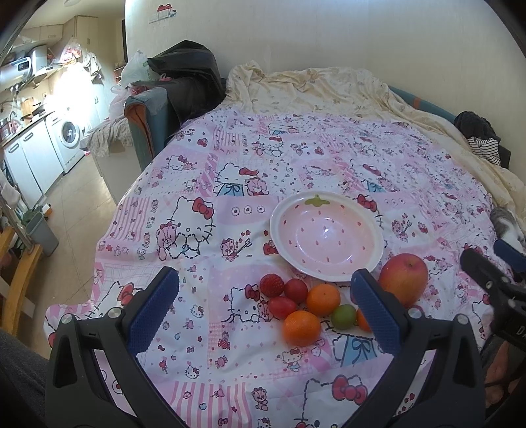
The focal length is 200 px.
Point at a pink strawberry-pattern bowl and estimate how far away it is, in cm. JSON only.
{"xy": [324, 233], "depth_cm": 34.6}
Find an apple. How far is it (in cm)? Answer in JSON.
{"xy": [404, 275], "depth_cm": 21.3}
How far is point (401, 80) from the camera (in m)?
1.01
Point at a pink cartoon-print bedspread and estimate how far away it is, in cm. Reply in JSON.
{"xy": [196, 213], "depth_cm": 33.2}
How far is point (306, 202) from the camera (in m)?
0.39
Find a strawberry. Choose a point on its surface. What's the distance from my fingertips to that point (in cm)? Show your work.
Where the fingertips would meet: pixel (263, 264), depth ≈ 13.1 cm
Strawberry: pixel (271, 284), depth ≈ 24.2 cm
Forward = object depth - fingertip depth = 24.2 - 13.1 = 11.1 cm
Right of the fingertips ≈ 0.9 cm
Down from the fingertips ≈ 5.7 cm
Straight-line distance = sqrt(forward^2 + right^2 + down^2) = sqrt(11.1^2 + 0.9^2 + 5.7^2) = 12.5 cm
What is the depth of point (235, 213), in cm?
35.8
